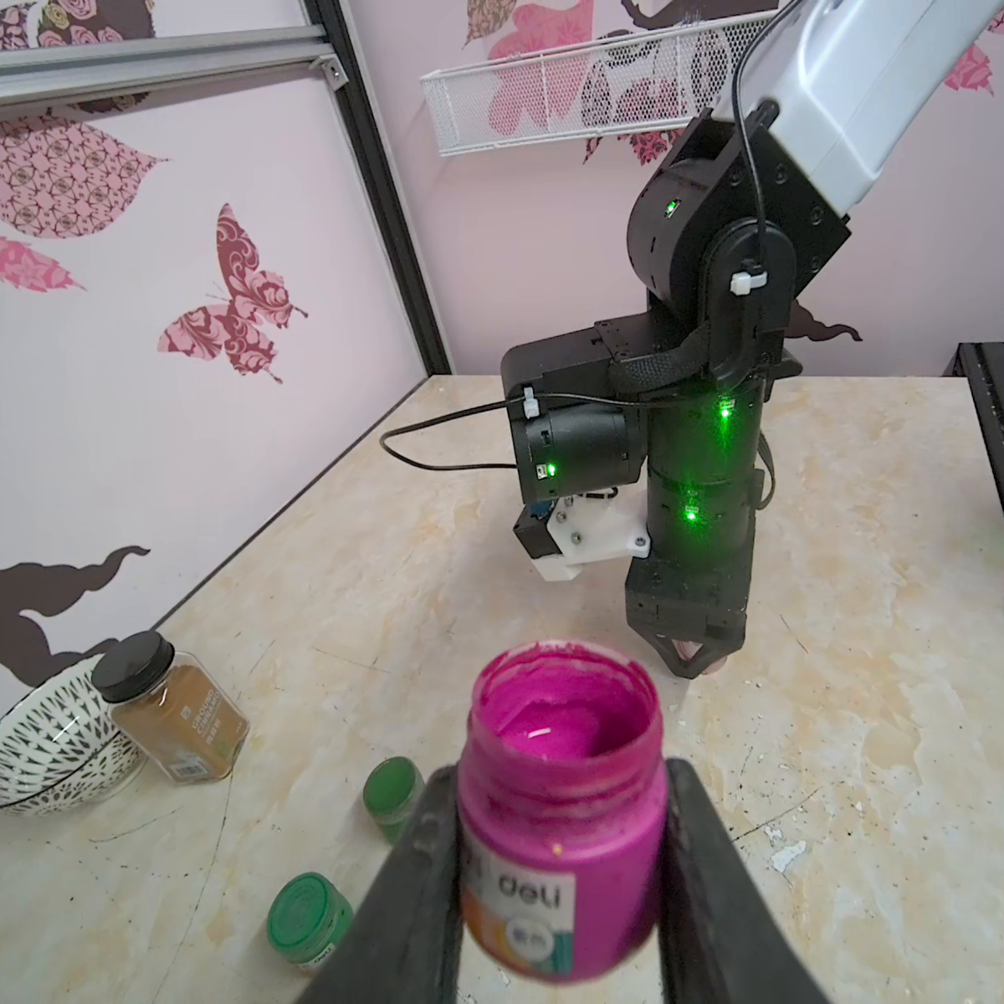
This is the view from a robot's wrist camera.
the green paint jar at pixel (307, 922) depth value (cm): 28.2
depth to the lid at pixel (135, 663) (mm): 351
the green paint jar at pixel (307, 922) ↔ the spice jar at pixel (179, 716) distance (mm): 158
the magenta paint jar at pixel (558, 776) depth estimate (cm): 7.1
